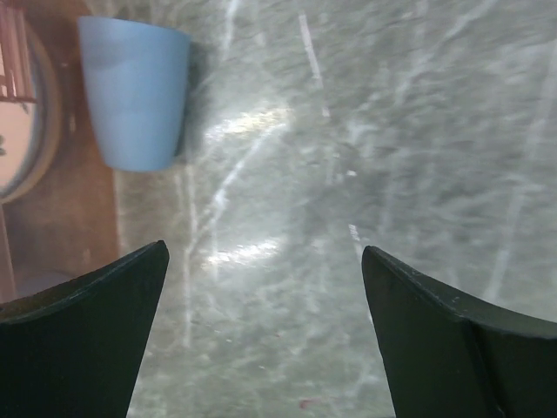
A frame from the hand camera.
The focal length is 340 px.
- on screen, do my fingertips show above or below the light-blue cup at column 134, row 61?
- In the photo, the fingertips are below the light-blue cup at column 134, row 61.
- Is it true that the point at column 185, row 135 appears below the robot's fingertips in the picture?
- No.
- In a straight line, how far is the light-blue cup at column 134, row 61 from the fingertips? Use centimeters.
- The straight-line distance between the gripper tips and the light-blue cup at column 134, row 61 is 16.9 cm.
